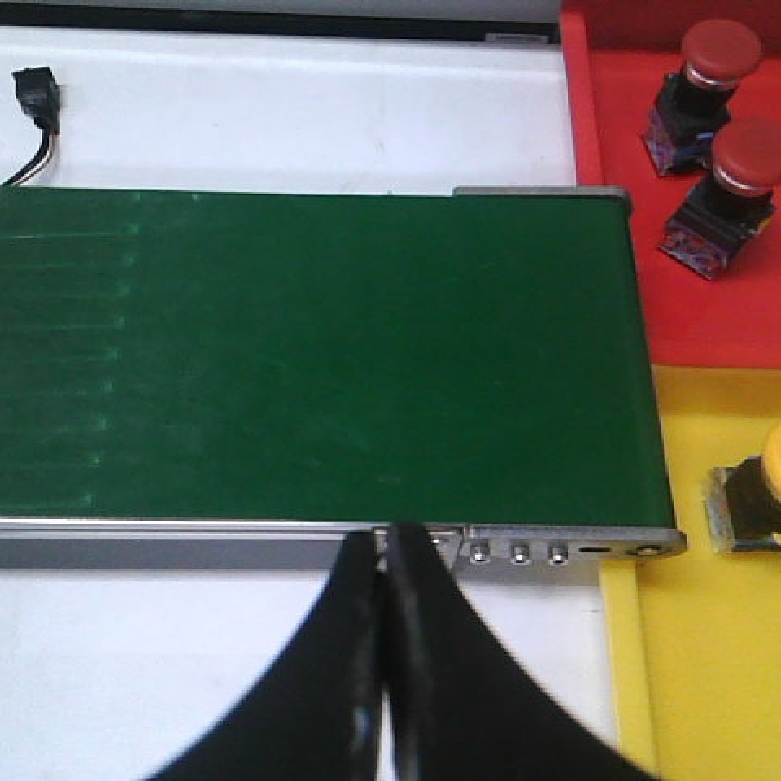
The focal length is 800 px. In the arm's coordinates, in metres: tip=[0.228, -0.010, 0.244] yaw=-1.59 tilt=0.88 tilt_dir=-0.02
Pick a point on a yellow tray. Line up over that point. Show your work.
Yellow tray: at (757, 663)
Spot straight below the gripper: (403, 742)
Offset right in the picture ≈ 0.143 m
Offset up in the picture ≈ 0.029 m
Picture right, in the arm's axes = (cos(yaw), sin(yaw)) = (cos(-1.59), sin(-1.59)) = (-0.019, -1.000)
Picture up, in the arm's axes = (-sin(yaw), cos(yaw)) = (1.000, -0.019)
Move = offset right × picture right + offset up × picture up = 0.143 × (-0.019, -1.000) + 0.029 × (1.000, -0.019) = (0.026, -0.144) m
New position = tip + move = (0.228, -0.010) + (0.026, -0.144) = (0.254, -0.154) m
Length of the move = √(0.026² + (-0.144)²) = 0.146 m
Lined up already (within 0.02 m)? 0.146 ≥ 0.02, so no
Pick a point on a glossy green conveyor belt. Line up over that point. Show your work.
Glossy green conveyor belt: at (88, 353)
Spot straight below the gripper: (403, 742)
Offset right in the picture ≈ -0.121 m
Offset up in the picture ≈ 0.133 m
Picture right, in the arm's axes = (cos(yaw), sin(yaw)) = (cos(-1.59), sin(-1.59)) = (-0.019, -1.000)
Picture up, in the arm's axes = (-sin(yaw), cos(yaw)) = (1.000, -0.019)
Move = offset right × picture right + offset up × picture up = -0.121 × (-0.019, -1.000) + 0.133 × (1.000, -0.019) = (0.135, 0.118) m
New position = tip + move = (0.228, -0.010) + (0.135, 0.118) = (0.363, 0.108) m
Length of the move = √(0.135² + 0.118²) = 0.179 m
Lined up already (within 0.02 m)? 0.179 ≥ 0.02, so no
